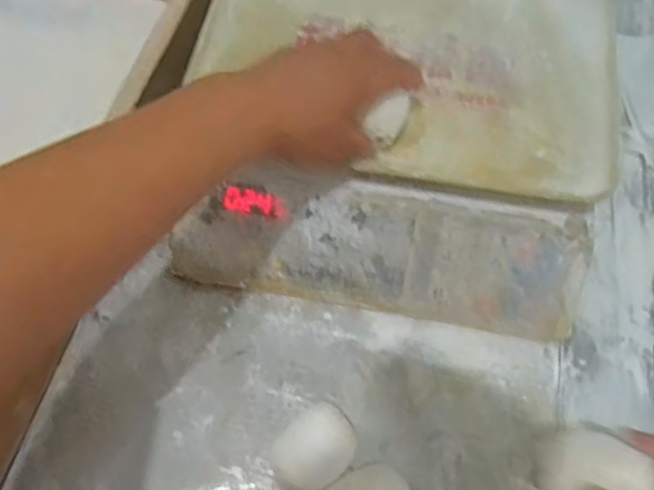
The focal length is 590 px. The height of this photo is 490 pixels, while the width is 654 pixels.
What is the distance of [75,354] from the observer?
47.4 centimetres

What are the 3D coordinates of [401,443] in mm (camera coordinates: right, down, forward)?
(57, 153, 449)

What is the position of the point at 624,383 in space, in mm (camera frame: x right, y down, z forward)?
(240, 113, 475)

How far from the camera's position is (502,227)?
458 mm

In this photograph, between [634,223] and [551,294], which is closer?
[551,294]

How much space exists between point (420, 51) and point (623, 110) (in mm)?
242

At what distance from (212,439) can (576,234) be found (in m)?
0.320

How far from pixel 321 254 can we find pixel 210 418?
156 mm

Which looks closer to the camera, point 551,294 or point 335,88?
point 335,88

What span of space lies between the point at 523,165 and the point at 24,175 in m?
0.343

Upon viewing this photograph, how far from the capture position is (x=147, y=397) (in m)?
0.461

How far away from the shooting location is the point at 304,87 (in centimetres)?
33.1

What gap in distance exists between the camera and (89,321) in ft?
1.605

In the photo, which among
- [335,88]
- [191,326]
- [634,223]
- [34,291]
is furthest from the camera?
[634,223]

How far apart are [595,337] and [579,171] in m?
0.144

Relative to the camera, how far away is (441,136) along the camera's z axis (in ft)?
1.517

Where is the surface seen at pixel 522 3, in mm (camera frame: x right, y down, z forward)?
(170, -209, 531)

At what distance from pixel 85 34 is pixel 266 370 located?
450 mm

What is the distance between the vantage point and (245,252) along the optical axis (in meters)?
0.488

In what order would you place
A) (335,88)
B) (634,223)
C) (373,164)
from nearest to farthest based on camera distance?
(335,88) < (373,164) < (634,223)

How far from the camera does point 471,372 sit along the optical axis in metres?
0.475

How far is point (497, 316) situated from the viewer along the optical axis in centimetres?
47.7

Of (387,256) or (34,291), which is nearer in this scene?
(34,291)
